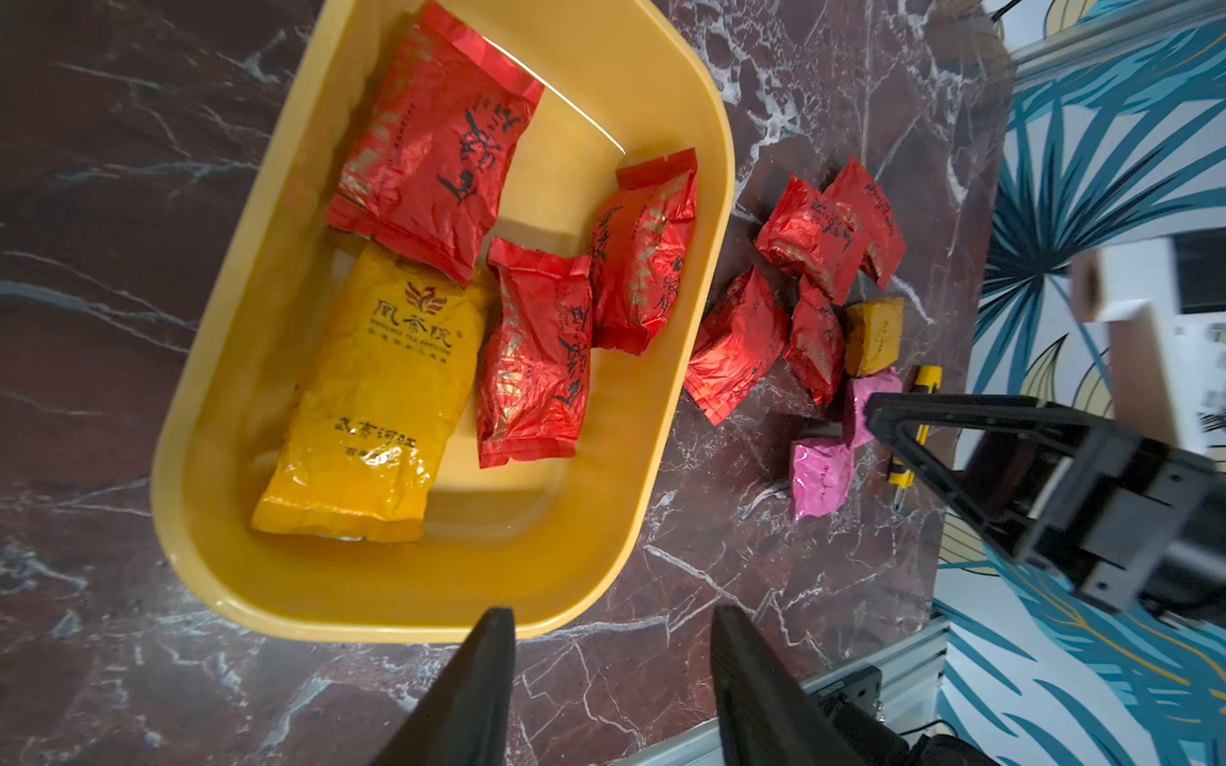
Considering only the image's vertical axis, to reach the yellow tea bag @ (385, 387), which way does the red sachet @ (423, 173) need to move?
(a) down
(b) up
a
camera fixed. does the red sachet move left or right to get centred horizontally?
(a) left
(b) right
b
